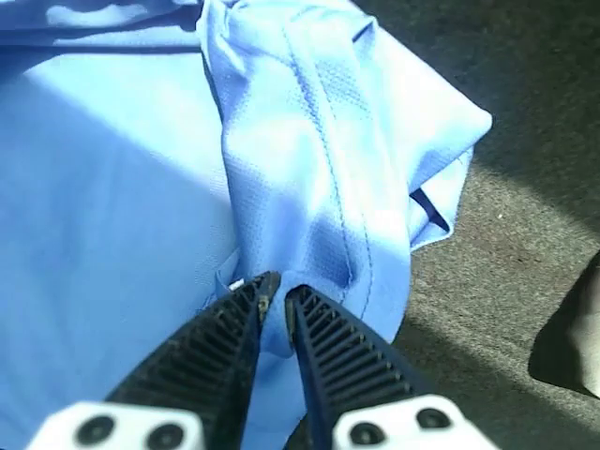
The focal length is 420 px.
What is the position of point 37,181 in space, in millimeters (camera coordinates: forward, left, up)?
(186, 112, 17)

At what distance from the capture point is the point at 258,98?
16.0cm

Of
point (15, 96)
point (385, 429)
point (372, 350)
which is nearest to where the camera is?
point (385, 429)

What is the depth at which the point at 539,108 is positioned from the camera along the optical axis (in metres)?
0.188

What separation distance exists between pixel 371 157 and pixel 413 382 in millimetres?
90

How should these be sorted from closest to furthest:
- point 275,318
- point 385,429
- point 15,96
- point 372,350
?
point 385,429, point 372,350, point 275,318, point 15,96

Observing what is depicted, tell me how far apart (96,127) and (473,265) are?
0.180 meters

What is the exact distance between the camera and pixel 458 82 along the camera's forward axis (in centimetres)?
18.5

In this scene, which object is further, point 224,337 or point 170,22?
point 170,22

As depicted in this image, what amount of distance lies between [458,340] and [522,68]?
0.131m

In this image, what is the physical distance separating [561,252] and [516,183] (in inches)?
1.66

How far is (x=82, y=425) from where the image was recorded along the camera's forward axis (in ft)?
0.241

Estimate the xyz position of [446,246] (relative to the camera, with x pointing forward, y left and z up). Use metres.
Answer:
(0.203, -0.072, -0.013)

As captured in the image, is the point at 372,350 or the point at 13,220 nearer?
the point at 372,350

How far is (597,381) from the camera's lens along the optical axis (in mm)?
196

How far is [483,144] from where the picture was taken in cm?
19.2

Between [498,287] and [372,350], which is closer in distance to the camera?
[372,350]

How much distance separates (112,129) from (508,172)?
0.568 feet

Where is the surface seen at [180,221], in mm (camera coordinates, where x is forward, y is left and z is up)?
(190, 52, -1)

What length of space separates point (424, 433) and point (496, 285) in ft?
0.504

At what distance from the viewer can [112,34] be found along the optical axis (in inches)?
6.61

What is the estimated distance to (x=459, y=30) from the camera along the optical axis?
180 mm

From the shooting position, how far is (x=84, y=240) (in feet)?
0.634
